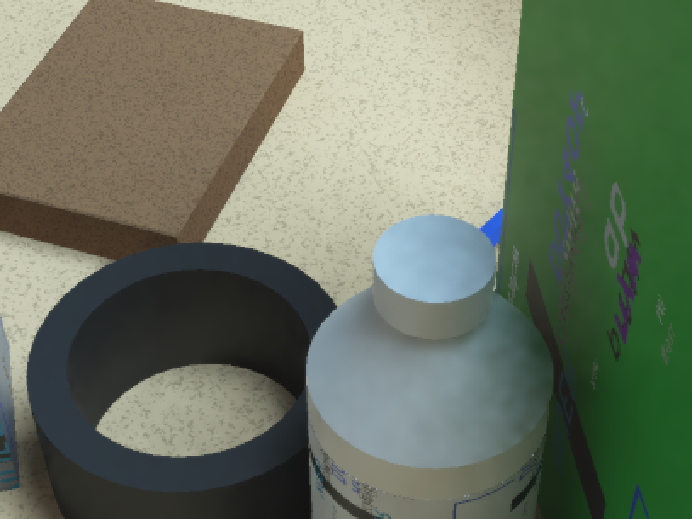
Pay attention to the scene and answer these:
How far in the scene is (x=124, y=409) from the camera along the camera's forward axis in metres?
0.490

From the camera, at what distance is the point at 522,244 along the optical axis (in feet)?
1.459

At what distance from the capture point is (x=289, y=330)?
469 millimetres

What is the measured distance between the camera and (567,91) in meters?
0.371

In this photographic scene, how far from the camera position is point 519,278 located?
45.5 cm

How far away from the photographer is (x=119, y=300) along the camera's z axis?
466mm

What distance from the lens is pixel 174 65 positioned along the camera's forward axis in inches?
23.10

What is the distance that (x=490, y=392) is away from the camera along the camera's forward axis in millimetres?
357
